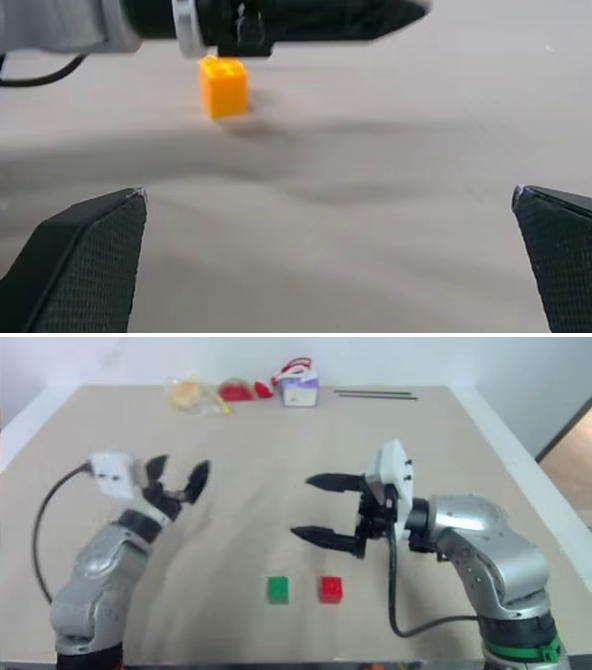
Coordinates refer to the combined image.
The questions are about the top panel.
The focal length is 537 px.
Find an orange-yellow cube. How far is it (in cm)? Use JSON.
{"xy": [222, 87], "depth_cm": 40.1}
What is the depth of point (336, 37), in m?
0.270
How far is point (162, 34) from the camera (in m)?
0.279
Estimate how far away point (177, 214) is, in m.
0.324
